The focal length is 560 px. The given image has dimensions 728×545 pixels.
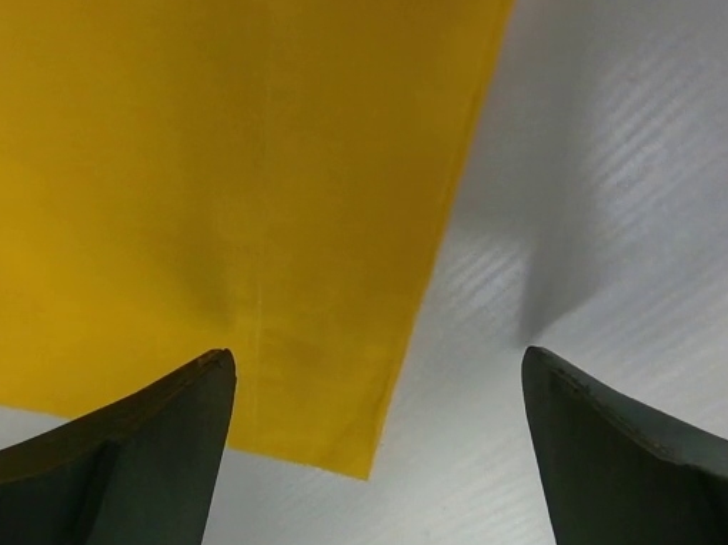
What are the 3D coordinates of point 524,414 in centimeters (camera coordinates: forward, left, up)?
(16.9, -4.9, -4.4)

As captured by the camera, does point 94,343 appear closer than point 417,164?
No

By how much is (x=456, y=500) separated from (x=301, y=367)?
3.17 inches

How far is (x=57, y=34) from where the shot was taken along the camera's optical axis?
0.122m

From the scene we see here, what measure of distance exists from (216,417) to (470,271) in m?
0.072

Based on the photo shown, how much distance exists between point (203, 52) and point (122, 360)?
10.6 centimetres

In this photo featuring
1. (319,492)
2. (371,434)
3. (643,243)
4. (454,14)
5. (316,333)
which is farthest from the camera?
(319,492)

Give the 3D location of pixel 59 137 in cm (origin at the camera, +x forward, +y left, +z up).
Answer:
(13.6, 7.4, 3.3)

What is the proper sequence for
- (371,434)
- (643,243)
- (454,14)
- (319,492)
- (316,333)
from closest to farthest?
(454,14)
(643,243)
(316,333)
(371,434)
(319,492)

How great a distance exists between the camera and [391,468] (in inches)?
7.62

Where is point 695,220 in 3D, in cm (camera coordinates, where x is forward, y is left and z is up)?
(12.5, -7.6, 1.2)

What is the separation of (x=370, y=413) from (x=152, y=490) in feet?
0.302

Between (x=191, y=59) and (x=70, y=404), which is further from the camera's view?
(x=70, y=404)

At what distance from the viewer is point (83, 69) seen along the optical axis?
0.126 metres

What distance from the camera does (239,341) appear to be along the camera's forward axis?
0.168 metres

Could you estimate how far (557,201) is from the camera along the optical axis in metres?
0.128

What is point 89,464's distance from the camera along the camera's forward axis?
7.7cm

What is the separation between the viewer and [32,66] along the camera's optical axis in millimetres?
127

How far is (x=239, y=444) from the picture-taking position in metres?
0.198

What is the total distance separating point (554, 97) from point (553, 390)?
62 millimetres

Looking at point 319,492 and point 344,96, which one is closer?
point 344,96

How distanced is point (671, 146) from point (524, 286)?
46 millimetres

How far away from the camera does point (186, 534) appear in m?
0.110
